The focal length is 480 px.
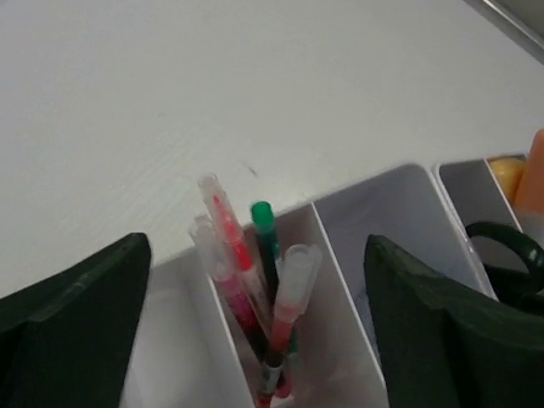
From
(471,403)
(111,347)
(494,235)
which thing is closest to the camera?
(471,403)

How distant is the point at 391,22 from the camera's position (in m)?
0.403

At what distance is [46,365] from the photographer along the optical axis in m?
0.086

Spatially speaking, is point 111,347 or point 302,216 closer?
point 111,347

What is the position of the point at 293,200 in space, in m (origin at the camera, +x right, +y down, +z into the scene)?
(0.015, -0.003, 0.328)

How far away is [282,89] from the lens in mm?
355

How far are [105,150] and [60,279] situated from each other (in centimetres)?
21.9

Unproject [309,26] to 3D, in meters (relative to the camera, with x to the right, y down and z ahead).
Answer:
(0.030, -0.144, 0.380)

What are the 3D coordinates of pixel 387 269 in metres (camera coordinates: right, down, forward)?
(0.029, 0.017, 0.122)

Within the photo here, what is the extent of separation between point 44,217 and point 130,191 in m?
0.053

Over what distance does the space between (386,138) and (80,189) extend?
221mm

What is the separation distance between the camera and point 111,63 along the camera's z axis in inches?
12.93

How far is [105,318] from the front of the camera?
0.114m

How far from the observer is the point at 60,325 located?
91mm

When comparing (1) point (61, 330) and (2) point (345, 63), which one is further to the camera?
(2) point (345, 63)

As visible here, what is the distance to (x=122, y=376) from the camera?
12.7cm

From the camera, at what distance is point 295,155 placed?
0.340m

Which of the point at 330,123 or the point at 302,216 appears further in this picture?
the point at 330,123

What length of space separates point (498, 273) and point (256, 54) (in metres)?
0.241

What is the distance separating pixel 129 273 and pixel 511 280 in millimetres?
149

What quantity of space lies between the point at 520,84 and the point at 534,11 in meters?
0.141

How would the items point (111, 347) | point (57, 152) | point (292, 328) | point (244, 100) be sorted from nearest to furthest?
point (111, 347)
point (292, 328)
point (57, 152)
point (244, 100)

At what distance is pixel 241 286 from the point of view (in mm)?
218
